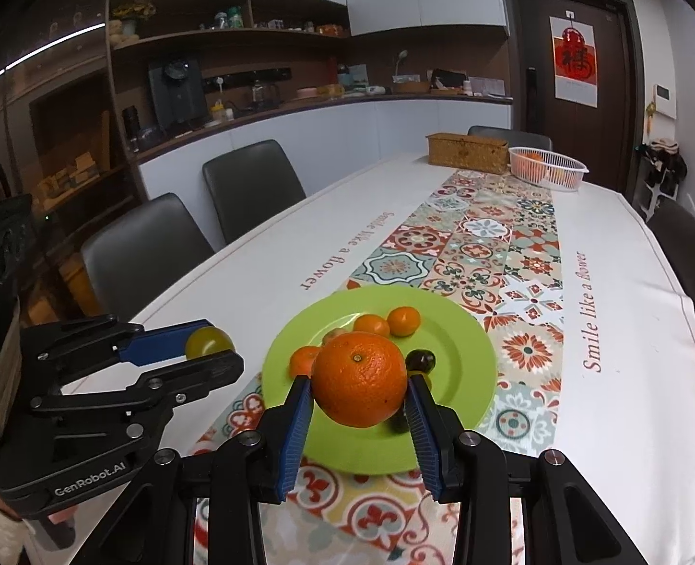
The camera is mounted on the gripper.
Input: Estimate how far from the lens the point at <326, 458> is. I need it in centimetres. No need to be exact. Number only.
Output: 19
Input: Report the point-to-point distance between the point at <579, 208> and the point at <366, 244>. I need it in centimetres. No need to be exact. Number only.
Output: 56
Input: checking depth order, the point at <144, 457> or the point at <579, 208> nearer the camera?
Output: point at <144, 457>
Input: Is the point at <261, 157> farther from the camera than the point at <452, 63>? (yes/no)
Output: No
Input: how far away is the point at <288, 53> from the camera in this shot
I need it in centimetres. No need to be exact. Number only.
Output: 150
Input: how about the point at <366, 244>, is it farther than 100 cm from the camera
(yes/no)
Output: No
